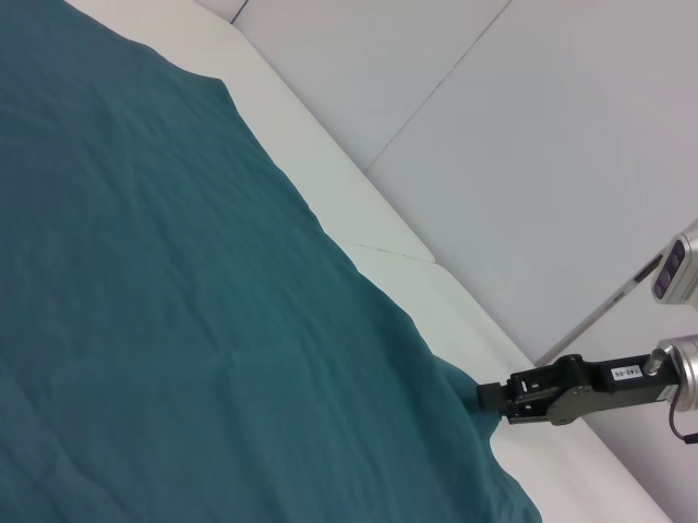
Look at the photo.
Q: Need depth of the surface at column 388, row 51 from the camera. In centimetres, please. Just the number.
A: 93.6
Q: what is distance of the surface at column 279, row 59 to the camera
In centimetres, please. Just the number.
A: 103.5
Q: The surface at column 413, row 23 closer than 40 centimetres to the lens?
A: No
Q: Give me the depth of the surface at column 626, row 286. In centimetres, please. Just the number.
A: 77.1
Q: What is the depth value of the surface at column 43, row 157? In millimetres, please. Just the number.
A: 402
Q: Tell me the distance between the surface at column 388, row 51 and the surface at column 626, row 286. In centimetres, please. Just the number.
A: 44.8
